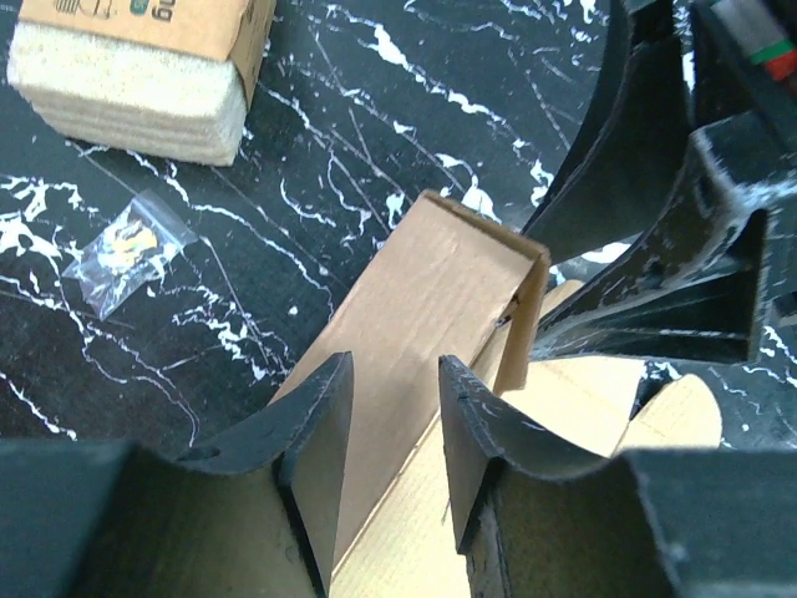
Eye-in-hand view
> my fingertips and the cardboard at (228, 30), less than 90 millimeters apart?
no
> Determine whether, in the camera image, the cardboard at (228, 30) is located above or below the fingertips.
above
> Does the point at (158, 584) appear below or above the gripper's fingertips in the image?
below
